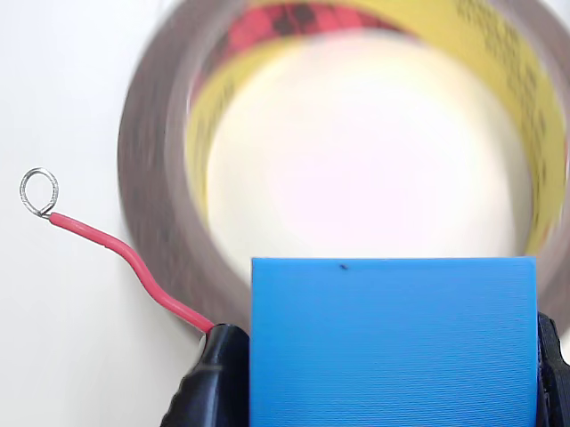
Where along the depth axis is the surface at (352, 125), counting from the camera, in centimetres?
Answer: 26.3 centimetres from the camera.
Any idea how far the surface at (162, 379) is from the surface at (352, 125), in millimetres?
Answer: Best guess: 134 millimetres.
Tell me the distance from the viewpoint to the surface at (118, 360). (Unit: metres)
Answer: Somewhere near 0.239 metres.
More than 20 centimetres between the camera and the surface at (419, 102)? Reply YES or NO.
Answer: YES
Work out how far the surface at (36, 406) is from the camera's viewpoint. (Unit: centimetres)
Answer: That's 22.6 centimetres.
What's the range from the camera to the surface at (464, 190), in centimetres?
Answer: Estimated at 25.3 centimetres.
